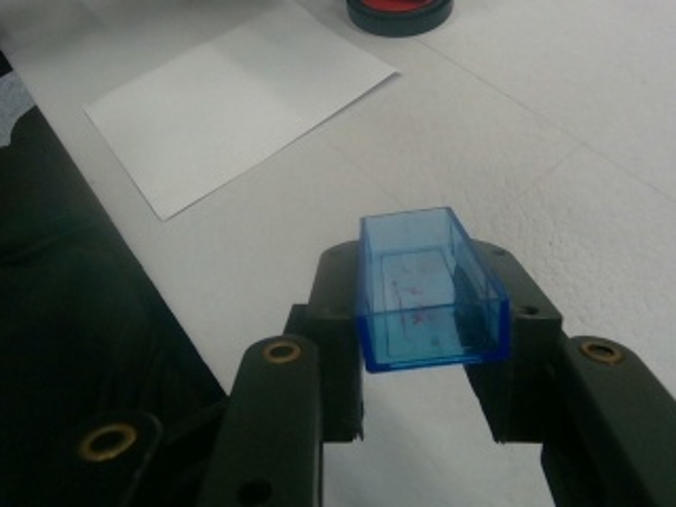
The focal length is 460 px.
[request] camera distance: point <151, 438> less than point <142, 51>?
[A] Yes
[B] No
[reply] A
[request] Nearer to camera: point <674, 227>, or point <328, 36>?
[A] point <674, 227>
[B] point <328, 36>
[reply] A
[request] What distance is point <148, 260> from the camera at?
[A] 4.9 inches
[B] 8.5 inches
[C] 2.8 inches
[reply] B
[request] How much distance separates the camera from point <94, 142>?
[A] 10.3 inches
[B] 22.1 inches
[reply] A
[request] What's the depth of point <157, 81> in this frame?
[A] 11.1 inches
[B] 21.4 inches
[C] 41.4 inches
[reply] A
